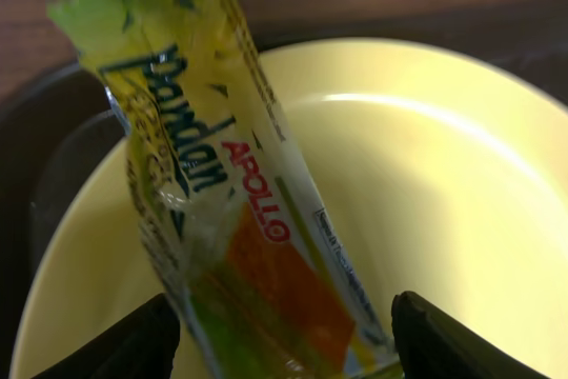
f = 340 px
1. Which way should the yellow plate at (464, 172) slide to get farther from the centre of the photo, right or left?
right
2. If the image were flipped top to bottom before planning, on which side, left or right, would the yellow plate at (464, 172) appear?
right
